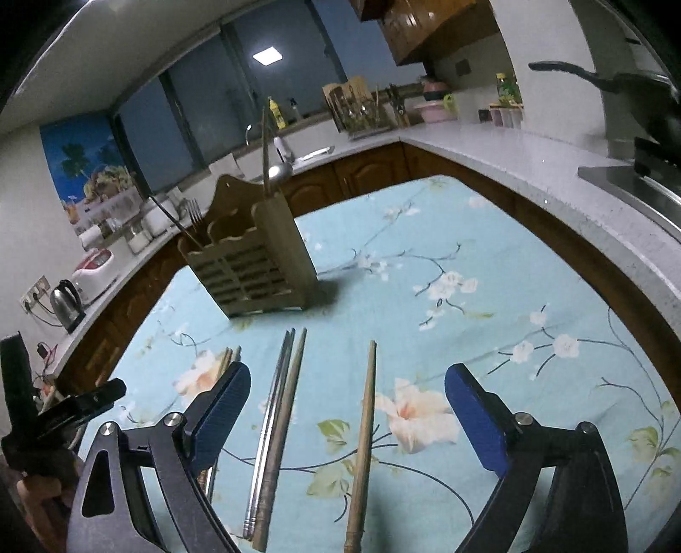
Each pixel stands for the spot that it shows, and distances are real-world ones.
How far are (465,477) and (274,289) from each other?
0.275 meters

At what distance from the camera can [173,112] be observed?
1.441 meters

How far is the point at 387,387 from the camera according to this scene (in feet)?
0.646

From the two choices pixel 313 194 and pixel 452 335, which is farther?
pixel 313 194

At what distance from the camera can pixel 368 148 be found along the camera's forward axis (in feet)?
3.685

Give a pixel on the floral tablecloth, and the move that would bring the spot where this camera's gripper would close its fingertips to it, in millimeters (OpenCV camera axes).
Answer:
[489, 238], offset (186, -107, 172)

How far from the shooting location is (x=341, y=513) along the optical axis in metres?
0.126

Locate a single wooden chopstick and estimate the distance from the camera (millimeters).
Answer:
(364, 433), 172 millimeters

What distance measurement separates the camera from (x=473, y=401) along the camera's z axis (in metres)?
0.080

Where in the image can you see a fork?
[195, 212]

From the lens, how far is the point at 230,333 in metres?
0.332

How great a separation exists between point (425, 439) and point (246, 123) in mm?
2139

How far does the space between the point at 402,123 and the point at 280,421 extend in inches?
65.23

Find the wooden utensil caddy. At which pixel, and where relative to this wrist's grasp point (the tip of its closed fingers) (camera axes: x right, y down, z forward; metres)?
(251, 259), offset (-0.108, -0.073, 0.155)

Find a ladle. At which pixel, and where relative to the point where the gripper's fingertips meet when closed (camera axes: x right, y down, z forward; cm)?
[279,169], offset (-8.1, -18.4, 15.6)

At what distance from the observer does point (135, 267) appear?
1.026 metres

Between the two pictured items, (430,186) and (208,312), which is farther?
(430,186)

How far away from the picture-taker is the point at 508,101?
701 mm

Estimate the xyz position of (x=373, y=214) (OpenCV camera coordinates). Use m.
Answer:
(0.051, -0.146, 0.478)

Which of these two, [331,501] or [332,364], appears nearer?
[331,501]

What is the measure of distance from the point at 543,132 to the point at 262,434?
2.943 feet

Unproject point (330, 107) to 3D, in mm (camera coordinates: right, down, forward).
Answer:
(-96, -1107, 1290)
